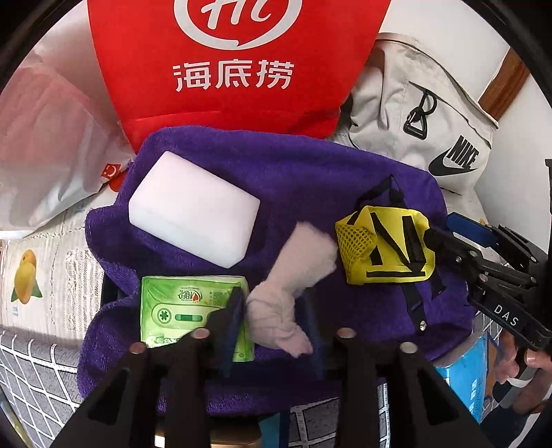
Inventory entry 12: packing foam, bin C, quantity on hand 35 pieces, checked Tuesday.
ok so the crumpled white cloth seen at x=276, y=303 and the yellow pouch seen at x=383, y=248, which one is further away from the camera in this shot yellow pouch
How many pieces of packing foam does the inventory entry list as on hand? The entry lists 35 pieces on hand.
The red bag seen at x=238, y=69 vs the spot at pixel x=360, y=355: is the first one nearer the camera? Return a boolean. False
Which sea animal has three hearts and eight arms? An octopus
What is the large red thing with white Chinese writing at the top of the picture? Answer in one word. Bag
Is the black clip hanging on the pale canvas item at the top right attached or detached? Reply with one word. Attached
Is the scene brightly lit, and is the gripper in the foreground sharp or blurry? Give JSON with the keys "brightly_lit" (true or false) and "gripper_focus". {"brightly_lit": true, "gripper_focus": "blurry"}
